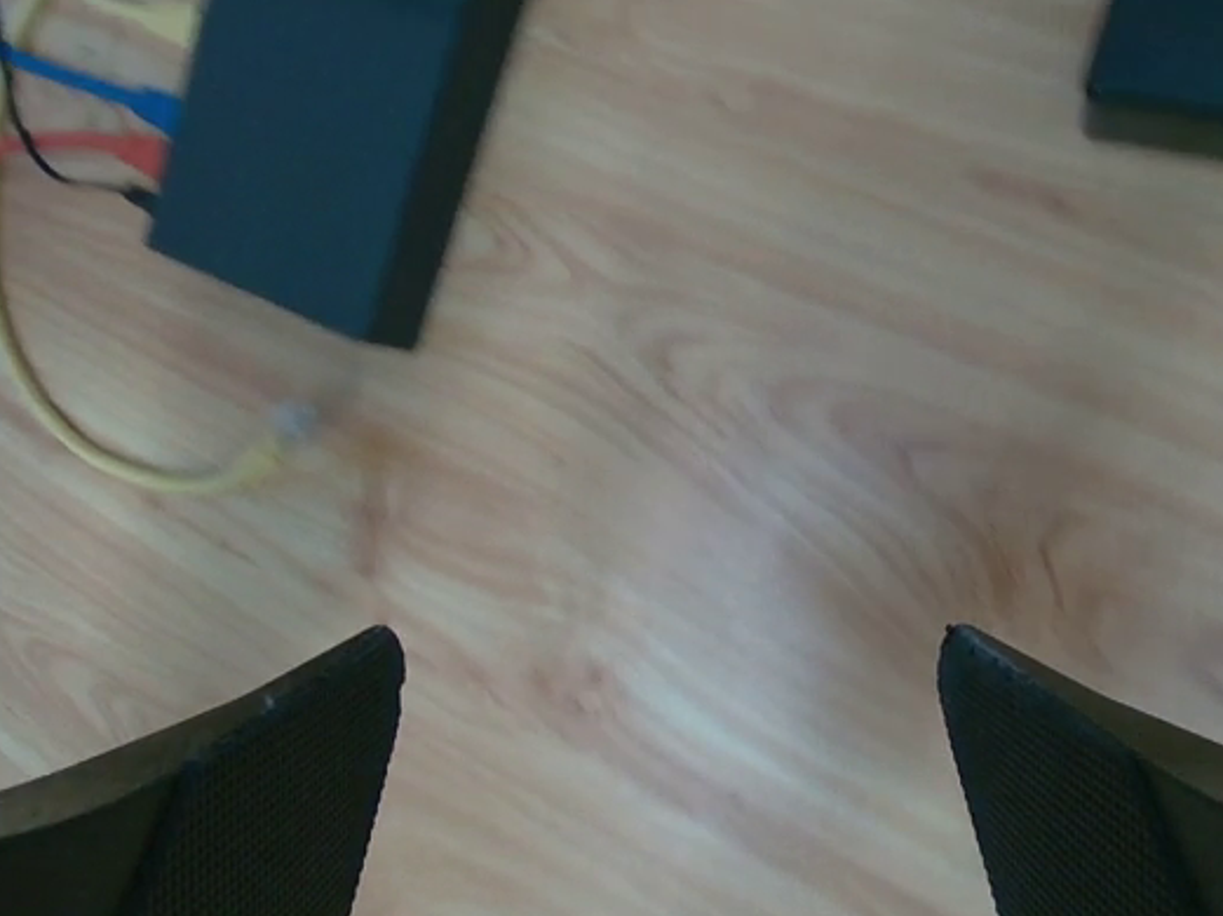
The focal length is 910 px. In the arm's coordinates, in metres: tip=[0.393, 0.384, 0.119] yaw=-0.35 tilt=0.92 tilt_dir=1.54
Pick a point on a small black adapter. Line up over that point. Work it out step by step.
Small black adapter: pixel (341, 85)
Spot straight below the gripper: (818, 600)
Error right in the image: about -0.133 m
Error up in the image: about 0.148 m
Image right, in the arm's axes = (cos(yaw), sin(yaw)) = (cos(-0.35), sin(-0.35)) = (0.939, -0.343)
Image up, in the arm's axes = (-sin(yaw), cos(yaw)) = (0.343, 0.939)
Move = error right * image right + error up * image up = -0.133 * (0.939, -0.343) + 0.148 * (0.343, 0.939) = (-0.074, 0.185) m
New position = tip + move = (0.393, 0.384) + (-0.074, 0.185) = (0.319, 0.569) m
Length of the move = sqrt((-0.074)^2 + 0.185^2) = 0.199 m
Lined up before the move (within 0.02 m)? 0.199 >= 0.02, so no
